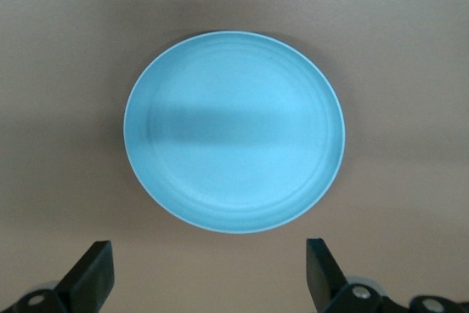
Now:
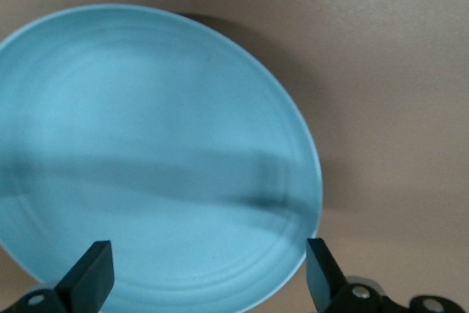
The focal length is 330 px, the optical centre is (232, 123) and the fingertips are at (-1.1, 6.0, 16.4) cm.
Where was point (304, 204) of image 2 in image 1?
[334, 140]
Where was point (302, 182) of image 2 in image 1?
[332, 130]
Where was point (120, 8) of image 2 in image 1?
[220, 33]
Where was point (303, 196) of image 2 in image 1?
[333, 135]
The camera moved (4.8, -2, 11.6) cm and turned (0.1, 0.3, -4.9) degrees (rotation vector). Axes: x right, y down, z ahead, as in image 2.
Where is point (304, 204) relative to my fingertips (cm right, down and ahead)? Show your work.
Match in image 1: (334, 140)
Lens distortion: small
With the camera's turn undone = (334, 140) rotated by (-0.1, -0.3, 4.9) degrees = (330, 149)
Shift in y = 149 − 204 = -55 px
Pixels from centre = 149 − 123 = 26 px
Depth = (focal length × move down − pixels from centre × move ahead) ÷ shift = (330 × (-2) − 26 × 11.6) ÷ (-55) = (-660 − 301.6) ÷ (-55) = -961.6 ÷ (-55) = 17.5 cm
Right of the camera = (x − centre x) × depth ÷ focal length = (304 − 232) × 17.5 ÷ 330 = 3.8 cm
Down from the camera = (y − centre y) × depth ÷ focal length = (204 − 123) × 17.5 ÷ 330 = 4.3 cm
From the fingertips = (right, down, depth) − fingertips = (3.8, 4.3, 17.5) − (-1.1, 6.0, 16.4) = (4.9, -1.7, 1.1) cm
Between the fingers? maybe
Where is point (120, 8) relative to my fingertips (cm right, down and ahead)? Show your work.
Match in image 1: (220, 33)
Lens distortion: small
With the camera's turn undone = (220, 33) rotated by (-0.1, -0.3, 4.9) degrees = (226, 33)
Shift in x = 226 − 120 = 106 px
Pixels from centre = 226 − 232 = -6 px
Depth = (focal length × move right − pixels from centre × move ahead) ÷ shift = (330 × 4.8 − (-6) × 11.6) ÷ 106 = (1584 − (-69.6)) ÷ 106 = 1653.6 ÷ 106 = 15.6 cm
Right of the camera = (x − centre x) × depth ÷ focal length = (120 − 232) × 15.6 ÷ 330 = -5.3 cm
Down from the camera = (y − centre y) × depth ÷ focal length = (8 − 123) × 15.6 ÷ 330 = -5.4 cm
From the fingertips = (right, down, depth) − fingertips = (-5.3, -5.4, 15.6) − (-1.1, 6.0, 16.4) = (-4.2, -11.4, -0.8) cm
Between the fingers? no
